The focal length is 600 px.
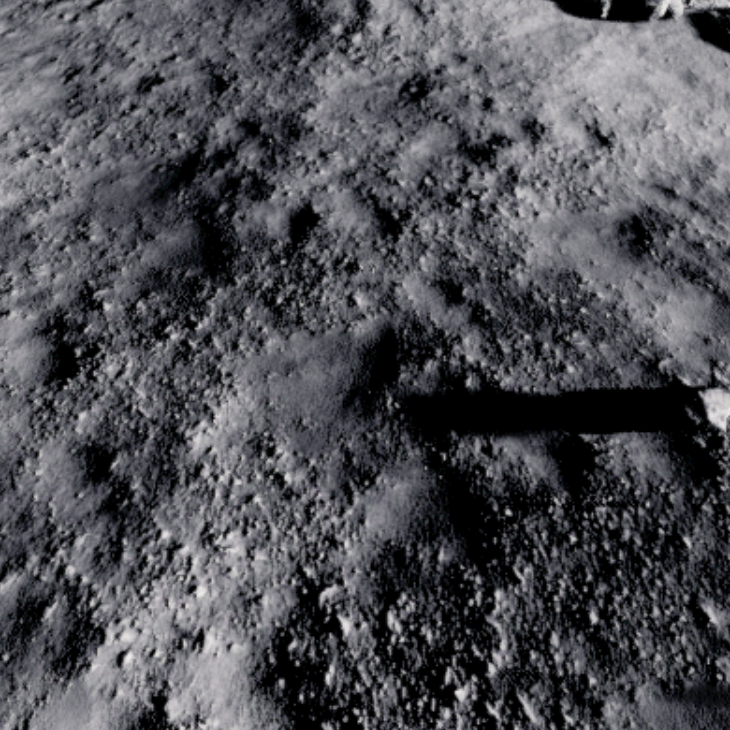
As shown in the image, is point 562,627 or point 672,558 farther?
point 672,558

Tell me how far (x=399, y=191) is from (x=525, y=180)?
1.76 meters

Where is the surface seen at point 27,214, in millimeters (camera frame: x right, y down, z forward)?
(-4219, -1875, 7160)

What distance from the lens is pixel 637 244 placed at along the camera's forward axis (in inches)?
314

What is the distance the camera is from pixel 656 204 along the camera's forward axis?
880 cm

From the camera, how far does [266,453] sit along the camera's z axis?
200 inches

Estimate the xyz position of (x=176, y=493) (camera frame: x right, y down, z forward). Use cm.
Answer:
(-152, 104, 460)

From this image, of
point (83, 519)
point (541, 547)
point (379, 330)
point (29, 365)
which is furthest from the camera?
point (379, 330)

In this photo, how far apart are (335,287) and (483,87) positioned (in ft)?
17.9

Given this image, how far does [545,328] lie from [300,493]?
3.29 metres

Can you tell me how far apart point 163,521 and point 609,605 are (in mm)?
3405

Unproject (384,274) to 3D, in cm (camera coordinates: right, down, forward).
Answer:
(18, -100, 698)

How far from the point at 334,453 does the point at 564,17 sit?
36.0 ft

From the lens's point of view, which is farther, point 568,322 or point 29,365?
point 568,322

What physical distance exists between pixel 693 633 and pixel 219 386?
4241 mm

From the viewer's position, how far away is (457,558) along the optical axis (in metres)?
4.68

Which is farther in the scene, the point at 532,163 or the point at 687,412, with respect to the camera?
the point at 532,163

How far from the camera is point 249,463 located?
4977mm

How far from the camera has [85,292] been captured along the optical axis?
626 centimetres

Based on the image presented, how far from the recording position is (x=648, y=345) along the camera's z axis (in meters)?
6.57

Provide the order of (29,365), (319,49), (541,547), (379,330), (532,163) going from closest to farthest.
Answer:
1. (541,547)
2. (29,365)
3. (379,330)
4. (532,163)
5. (319,49)

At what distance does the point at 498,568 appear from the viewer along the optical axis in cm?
467

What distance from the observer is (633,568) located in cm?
483
